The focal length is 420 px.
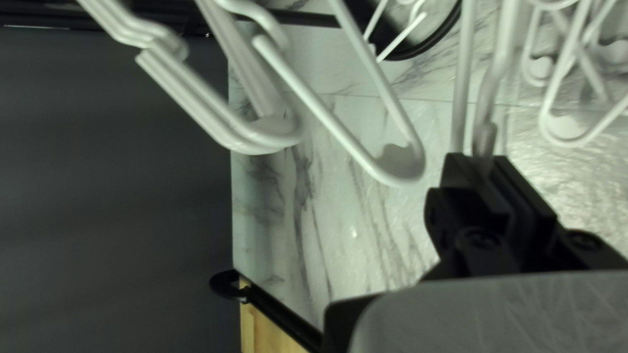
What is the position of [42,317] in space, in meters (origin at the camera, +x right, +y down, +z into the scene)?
(-0.432, 0.224, 0.669)

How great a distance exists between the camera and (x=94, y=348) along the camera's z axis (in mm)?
721

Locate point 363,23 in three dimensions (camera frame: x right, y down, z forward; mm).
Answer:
(48, -149, 432)

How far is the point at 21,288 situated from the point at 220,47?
0.51 meters

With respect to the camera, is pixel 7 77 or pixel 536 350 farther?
pixel 7 77

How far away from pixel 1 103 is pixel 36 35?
4.32 inches

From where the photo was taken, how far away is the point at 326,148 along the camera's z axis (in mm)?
514

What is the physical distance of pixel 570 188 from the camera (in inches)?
12.13

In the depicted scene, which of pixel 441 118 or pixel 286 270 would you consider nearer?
pixel 441 118

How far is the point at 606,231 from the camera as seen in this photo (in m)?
0.29

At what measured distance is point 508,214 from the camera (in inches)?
4.81

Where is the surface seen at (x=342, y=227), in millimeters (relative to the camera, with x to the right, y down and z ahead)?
(33, 60, 511)

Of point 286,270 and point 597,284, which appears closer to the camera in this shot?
point 597,284

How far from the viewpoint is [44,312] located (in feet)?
2.20

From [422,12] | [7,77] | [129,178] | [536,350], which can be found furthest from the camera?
[129,178]

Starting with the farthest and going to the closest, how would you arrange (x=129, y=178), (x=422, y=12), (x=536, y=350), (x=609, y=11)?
1. (x=129, y=178)
2. (x=422, y=12)
3. (x=609, y=11)
4. (x=536, y=350)

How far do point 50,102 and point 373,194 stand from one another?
508 millimetres

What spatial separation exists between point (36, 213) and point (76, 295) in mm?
151

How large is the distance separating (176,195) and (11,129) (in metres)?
0.27

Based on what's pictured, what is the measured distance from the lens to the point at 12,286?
2.099 feet

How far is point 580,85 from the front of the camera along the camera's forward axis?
0.971 feet

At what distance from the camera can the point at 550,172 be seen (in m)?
0.32

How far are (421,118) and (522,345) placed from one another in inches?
13.62
